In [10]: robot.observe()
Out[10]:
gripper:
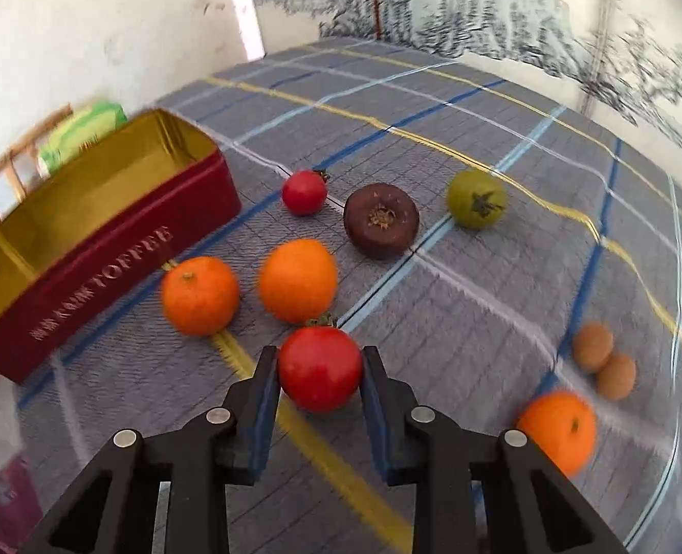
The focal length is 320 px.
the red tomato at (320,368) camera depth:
4.0 inches
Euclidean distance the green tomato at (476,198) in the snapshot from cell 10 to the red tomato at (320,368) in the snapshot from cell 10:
5.1 inches
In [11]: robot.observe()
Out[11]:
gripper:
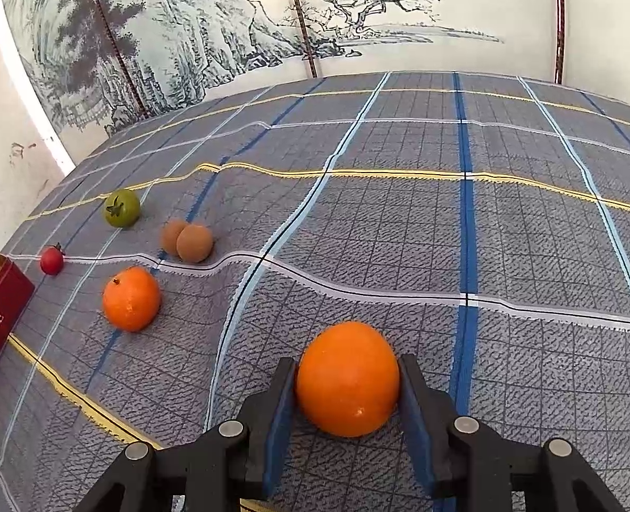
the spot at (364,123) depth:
11.9 inches
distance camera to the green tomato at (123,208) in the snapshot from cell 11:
10.2 inches
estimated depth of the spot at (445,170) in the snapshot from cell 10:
8.9 inches
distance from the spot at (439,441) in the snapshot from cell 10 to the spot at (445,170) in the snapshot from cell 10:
8.2 inches
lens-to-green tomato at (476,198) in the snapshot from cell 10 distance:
6.5 inches
